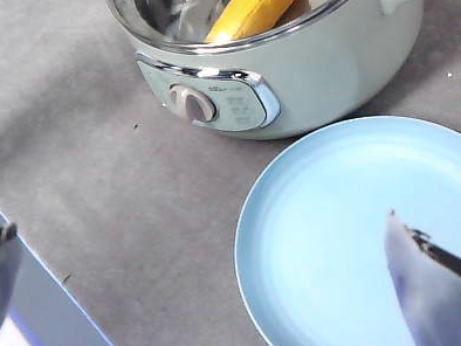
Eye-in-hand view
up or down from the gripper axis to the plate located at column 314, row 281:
down
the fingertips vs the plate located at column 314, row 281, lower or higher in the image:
higher
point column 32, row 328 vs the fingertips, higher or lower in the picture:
lower
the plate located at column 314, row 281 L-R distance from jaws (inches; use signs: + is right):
+3.0
